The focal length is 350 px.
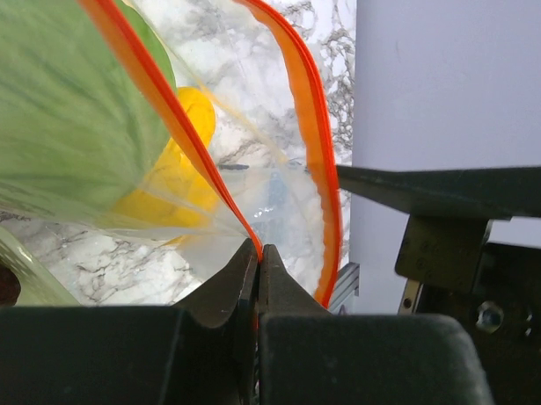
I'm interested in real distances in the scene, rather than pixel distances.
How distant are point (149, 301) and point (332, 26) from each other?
1.724 feet

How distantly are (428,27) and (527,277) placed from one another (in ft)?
2.001

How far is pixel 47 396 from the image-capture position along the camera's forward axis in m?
0.028

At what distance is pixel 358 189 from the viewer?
0.175 metres

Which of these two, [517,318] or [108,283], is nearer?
[517,318]

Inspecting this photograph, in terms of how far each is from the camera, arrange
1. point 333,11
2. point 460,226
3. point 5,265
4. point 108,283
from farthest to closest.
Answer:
point 333,11, point 108,283, point 5,265, point 460,226

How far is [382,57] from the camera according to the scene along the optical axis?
2.234 ft

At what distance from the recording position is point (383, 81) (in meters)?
0.693

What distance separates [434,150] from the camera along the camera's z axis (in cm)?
67.4

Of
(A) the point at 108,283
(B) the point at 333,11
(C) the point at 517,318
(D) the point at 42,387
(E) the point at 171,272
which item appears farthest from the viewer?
(B) the point at 333,11

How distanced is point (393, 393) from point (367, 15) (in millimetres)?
775

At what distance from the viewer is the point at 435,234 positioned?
0.186m

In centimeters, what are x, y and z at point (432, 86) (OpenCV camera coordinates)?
(30.5, -21.8, 64.5)

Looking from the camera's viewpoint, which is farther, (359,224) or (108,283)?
(359,224)

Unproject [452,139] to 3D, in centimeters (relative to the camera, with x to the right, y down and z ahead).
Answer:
(34.6, -12.0, 64.9)

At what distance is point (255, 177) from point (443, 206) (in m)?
0.337

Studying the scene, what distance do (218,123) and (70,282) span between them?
0.762 ft

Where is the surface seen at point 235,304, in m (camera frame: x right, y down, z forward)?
(-0.008, 0.024, 0.080)

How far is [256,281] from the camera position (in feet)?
0.336

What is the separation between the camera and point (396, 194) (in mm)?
164

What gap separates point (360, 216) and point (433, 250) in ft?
2.047

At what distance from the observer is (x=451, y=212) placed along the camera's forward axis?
0.169m

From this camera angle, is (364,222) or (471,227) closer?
(471,227)
